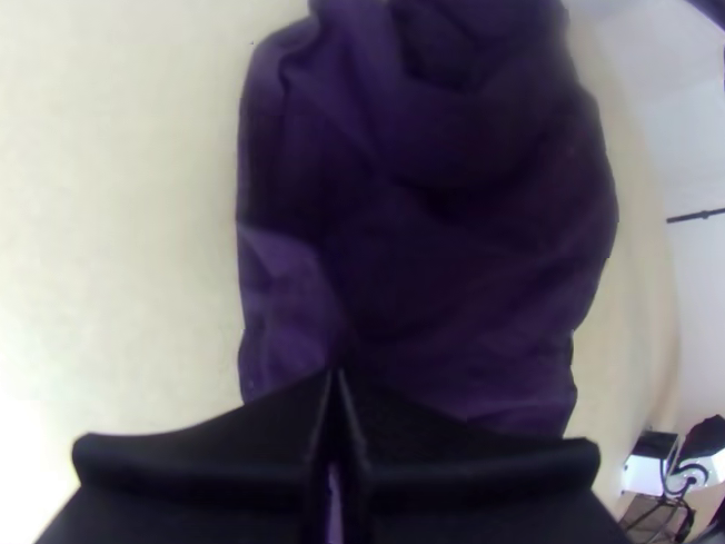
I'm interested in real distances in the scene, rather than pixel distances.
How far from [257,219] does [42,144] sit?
0.106 metres

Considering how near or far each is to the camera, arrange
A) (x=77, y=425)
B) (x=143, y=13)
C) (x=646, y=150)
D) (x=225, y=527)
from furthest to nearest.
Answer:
(x=646, y=150), (x=143, y=13), (x=77, y=425), (x=225, y=527)

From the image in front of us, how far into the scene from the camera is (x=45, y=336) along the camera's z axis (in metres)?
0.110

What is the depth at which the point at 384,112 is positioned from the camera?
0.183 meters

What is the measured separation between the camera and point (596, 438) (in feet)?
0.987

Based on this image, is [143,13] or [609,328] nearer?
[143,13]

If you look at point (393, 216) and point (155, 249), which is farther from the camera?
point (393, 216)

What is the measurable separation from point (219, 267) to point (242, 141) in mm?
57

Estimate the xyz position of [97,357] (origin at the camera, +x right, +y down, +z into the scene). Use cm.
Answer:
(-10.3, 3.3, 12.1)

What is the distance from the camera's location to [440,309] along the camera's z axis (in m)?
0.193

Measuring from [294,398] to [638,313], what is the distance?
465 millimetres

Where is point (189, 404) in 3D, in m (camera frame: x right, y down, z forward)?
(-0.070, 0.054, 0.138)

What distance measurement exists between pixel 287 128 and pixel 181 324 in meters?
0.097

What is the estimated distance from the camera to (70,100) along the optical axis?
0.401ft

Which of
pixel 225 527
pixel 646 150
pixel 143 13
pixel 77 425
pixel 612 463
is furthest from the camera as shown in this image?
pixel 646 150

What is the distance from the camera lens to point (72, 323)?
117mm

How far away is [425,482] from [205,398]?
12.9 cm

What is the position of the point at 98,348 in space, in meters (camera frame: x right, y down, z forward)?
(-0.103, 0.030, 0.122)

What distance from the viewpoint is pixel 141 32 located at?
0.462 ft

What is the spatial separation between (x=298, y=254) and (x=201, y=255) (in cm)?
4.1

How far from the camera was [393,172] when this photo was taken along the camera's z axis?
188 millimetres

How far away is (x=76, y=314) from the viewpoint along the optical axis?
119 millimetres

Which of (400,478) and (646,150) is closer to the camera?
(400,478)
